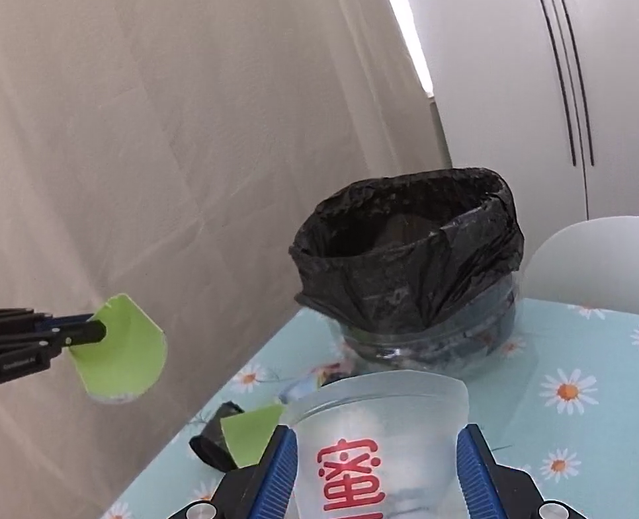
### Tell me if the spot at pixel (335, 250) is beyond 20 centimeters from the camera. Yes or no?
Yes

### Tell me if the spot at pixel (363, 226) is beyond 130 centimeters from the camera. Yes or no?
No

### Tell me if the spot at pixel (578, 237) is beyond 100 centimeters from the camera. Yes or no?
No

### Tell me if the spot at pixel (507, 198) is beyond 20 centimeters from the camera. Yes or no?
Yes

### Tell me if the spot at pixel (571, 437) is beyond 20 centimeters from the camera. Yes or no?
Yes

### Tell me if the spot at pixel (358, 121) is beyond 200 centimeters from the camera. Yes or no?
No

